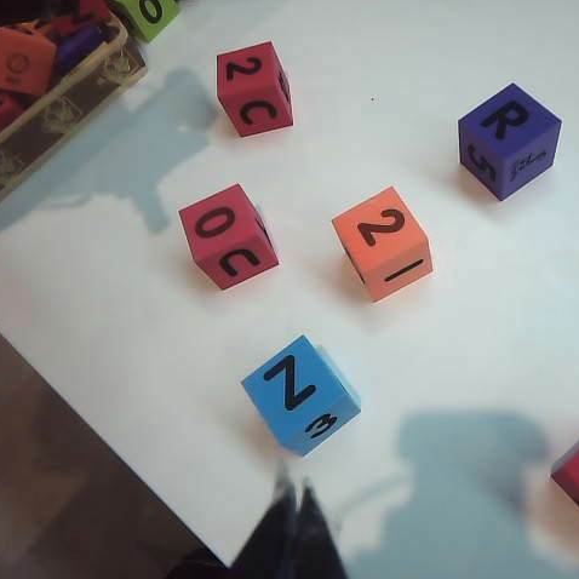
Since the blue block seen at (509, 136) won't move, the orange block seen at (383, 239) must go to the right in the image to meet it.
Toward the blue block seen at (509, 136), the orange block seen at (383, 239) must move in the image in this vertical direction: up.
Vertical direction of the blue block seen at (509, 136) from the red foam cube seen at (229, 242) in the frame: up
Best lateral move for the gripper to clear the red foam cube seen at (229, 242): right.
